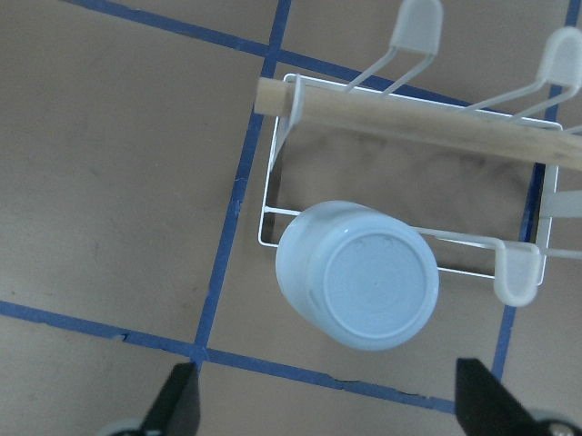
closer to camera: point (426, 40) or point (127, 327)?
Answer: I'd say point (426, 40).
closer to camera: point (268, 199) or point (558, 138)?
Answer: I'd say point (558, 138).
What's the range from the camera to point (191, 65) (millimetres)?
Answer: Point (191, 65) sits about 325 mm away.
How long would a straight line from point (63, 173) to point (426, 40) be (millimetres)?
Answer: About 270 mm apart.
Tell me the distance between point (558, 138) and point (191, 65). Give it in millimetres.
Answer: Somewhere around 257 mm.
